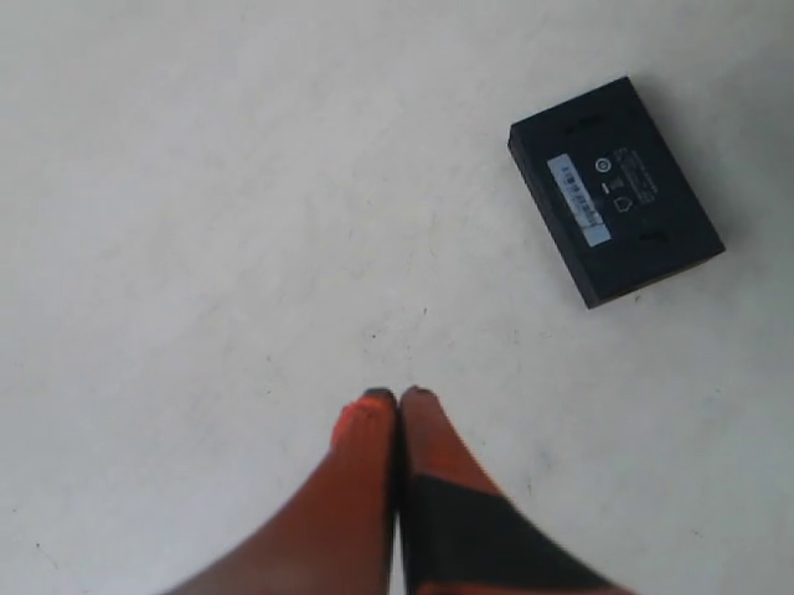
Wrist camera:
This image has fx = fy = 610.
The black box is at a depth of 23.8cm.
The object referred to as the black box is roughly 8.0cm long.
